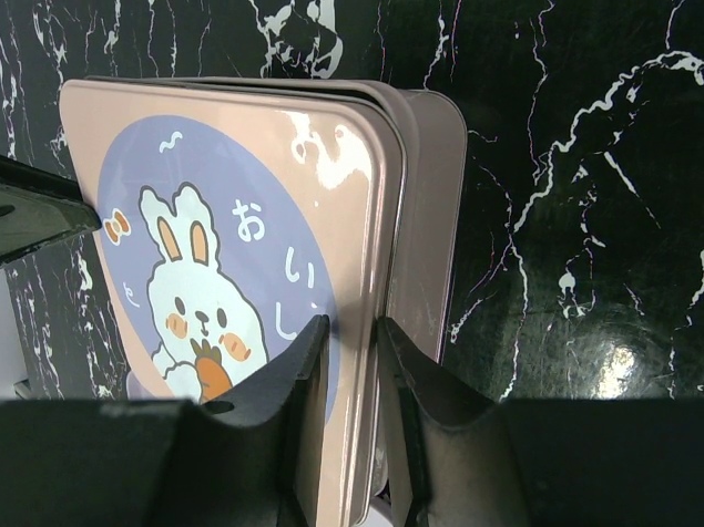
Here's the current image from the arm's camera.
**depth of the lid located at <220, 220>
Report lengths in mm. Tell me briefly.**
Depth: 174 mm.

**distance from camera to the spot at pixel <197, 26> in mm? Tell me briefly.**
Approximately 256 mm.

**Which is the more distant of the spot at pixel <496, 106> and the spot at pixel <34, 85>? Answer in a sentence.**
The spot at pixel <34, 85> sits farther back.

